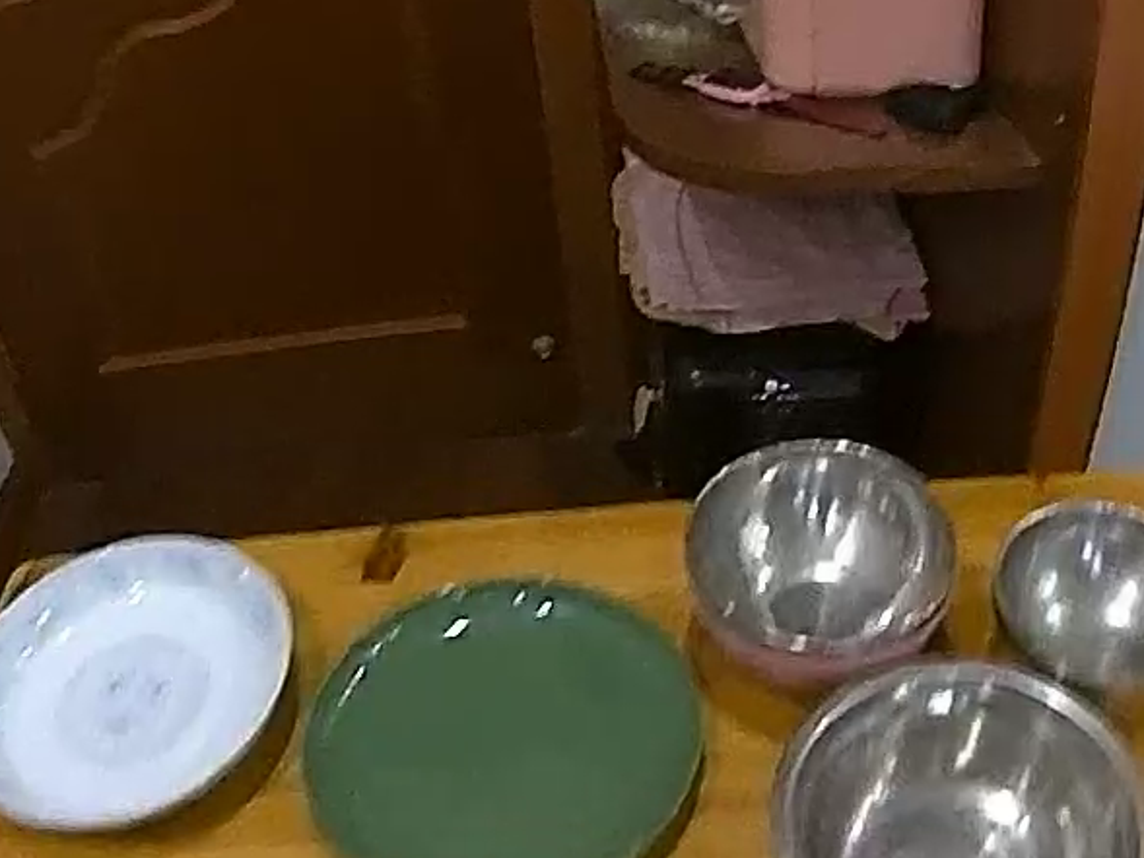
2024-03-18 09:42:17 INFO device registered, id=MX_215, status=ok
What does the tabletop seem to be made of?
Light brown wood
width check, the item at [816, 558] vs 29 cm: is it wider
No.
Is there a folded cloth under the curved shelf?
Yes, a folded pinkish cloth is under the shelf.
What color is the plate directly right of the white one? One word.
Green
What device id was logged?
The logged device id is MX_215.
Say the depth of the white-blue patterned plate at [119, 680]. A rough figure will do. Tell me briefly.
Around 58 cm.
